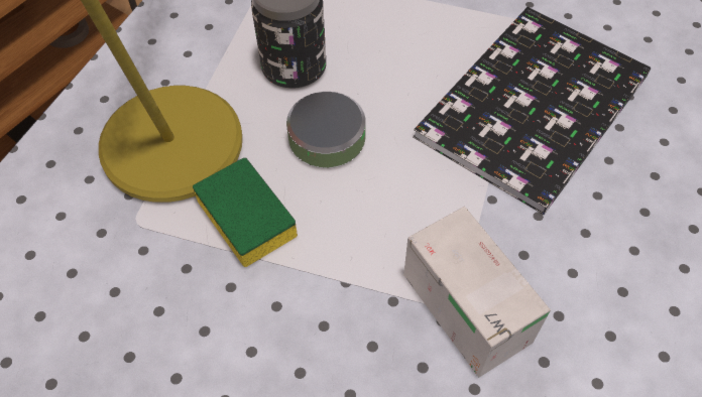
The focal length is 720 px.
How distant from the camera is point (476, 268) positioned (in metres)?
0.627

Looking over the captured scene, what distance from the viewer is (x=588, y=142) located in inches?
30.67

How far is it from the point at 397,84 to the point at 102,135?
0.336 metres

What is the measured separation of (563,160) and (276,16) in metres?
0.337

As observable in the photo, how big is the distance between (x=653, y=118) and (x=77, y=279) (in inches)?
25.36

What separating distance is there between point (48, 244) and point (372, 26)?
1.483ft

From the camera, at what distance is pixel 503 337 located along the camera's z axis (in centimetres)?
59.2

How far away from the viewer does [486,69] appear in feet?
2.752

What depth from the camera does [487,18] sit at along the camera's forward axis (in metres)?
0.904

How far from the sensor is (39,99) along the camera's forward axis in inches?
68.63

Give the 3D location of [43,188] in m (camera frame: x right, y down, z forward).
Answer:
(-0.325, -0.010, 0.772)

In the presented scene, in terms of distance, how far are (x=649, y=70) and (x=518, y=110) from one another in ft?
0.560

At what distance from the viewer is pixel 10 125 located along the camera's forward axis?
1.704 meters

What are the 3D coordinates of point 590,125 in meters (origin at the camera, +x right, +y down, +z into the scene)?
(0.264, -0.080, 0.792)

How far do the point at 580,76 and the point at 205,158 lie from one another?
1.429 ft

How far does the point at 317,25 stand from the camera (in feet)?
2.554

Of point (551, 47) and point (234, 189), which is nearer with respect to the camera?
point (234, 189)

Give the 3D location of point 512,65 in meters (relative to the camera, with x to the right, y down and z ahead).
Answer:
(0.189, -0.155, 0.841)

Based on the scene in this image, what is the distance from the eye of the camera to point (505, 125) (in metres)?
0.793
